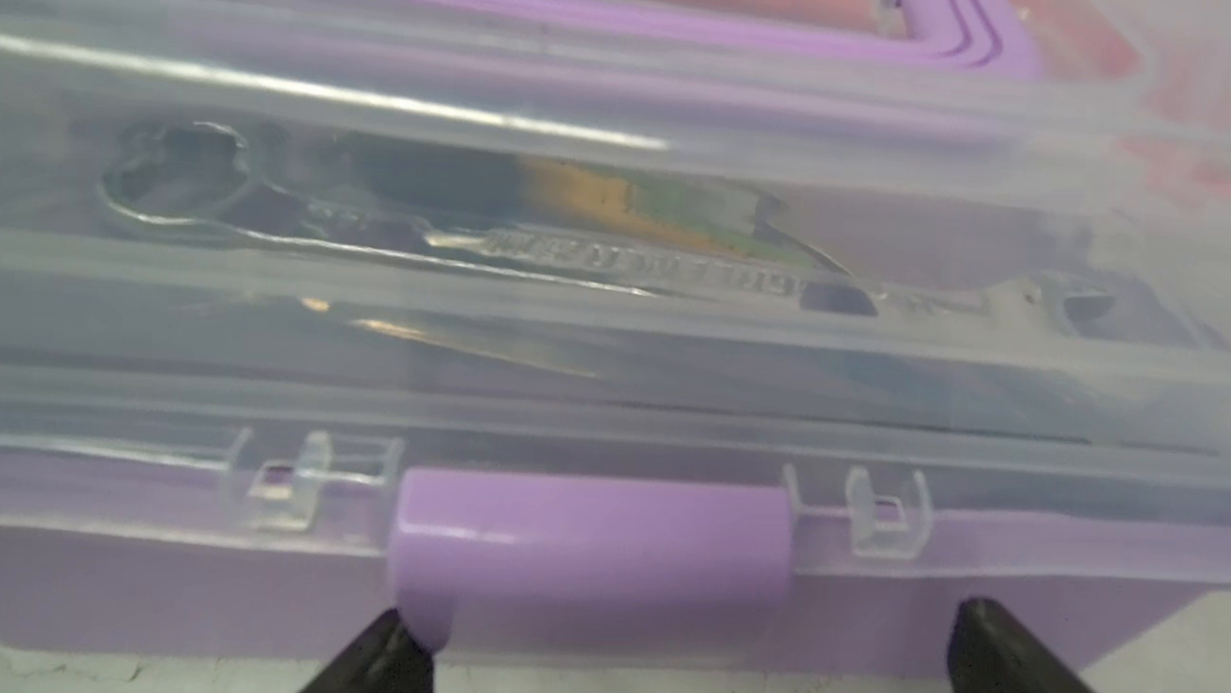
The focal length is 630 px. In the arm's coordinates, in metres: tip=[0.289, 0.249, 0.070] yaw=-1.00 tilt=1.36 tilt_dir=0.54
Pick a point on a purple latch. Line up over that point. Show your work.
Purple latch: pixel (553, 566)
Where the gripper would land: (689, 644)
Gap right in the image ≈ -0.020 m
Gap up in the image ≈ -0.004 m
Image right, in the arm's axes = (cos(yaw), sin(yaw)) = (cos(-1.00), sin(-1.00)) = (0.540, -0.841)
Image up, in the arm's axes = (-sin(yaw), cos(yaw)) = (0.841, 0.540)
Move = gap right × image right + gap up × image up = -0.020 × (0.540, -0.841) + (-0.004) × (0.841, 0.540) = (-0.014, 0.015) m
Target = tip + move = (0.289, 0.249) + (-0.014, 0.015) = (0.275, 0.264) m
Distance to move = √((-0.014)² + 0.015²) = 0.021 m
Already lined up (within 0.02 m)? 0.021 ≥ 0.02, so no
